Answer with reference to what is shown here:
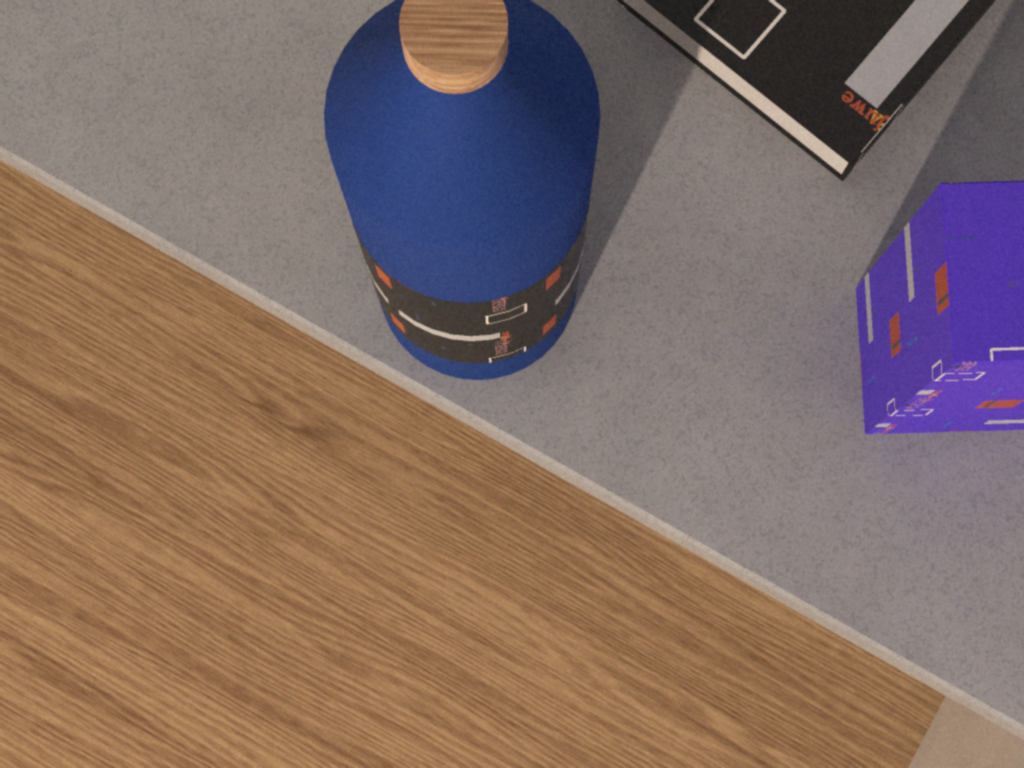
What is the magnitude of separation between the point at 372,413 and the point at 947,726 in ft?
1.620

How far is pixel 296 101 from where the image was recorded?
0.822 m

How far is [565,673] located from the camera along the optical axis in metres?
1.391

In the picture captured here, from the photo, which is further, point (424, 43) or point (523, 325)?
point (523, 325)

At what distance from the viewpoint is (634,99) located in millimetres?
822

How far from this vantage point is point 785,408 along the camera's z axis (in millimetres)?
797

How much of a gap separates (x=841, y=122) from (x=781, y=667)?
2.251 feet

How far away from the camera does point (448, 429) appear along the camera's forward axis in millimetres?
1424

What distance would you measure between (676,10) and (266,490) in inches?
28.04

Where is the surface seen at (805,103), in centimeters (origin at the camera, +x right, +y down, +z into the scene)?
(12.8, -12.3, 79.5)

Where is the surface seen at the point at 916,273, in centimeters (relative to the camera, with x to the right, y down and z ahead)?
(15.2, -4.2, 68.5)

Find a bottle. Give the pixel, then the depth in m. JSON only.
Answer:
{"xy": [467, 175], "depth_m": 0.545}

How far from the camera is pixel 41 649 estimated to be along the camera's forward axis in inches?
54.93

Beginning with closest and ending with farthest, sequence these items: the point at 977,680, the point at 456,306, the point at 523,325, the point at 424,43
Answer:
the point at 424,43
the point at 456,306
the point at 523,325
the point at 977,680

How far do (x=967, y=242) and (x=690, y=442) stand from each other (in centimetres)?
19.1

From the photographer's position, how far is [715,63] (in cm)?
81.2

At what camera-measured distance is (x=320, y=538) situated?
1409 mm

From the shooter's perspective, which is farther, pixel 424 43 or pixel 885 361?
pixel 885 361
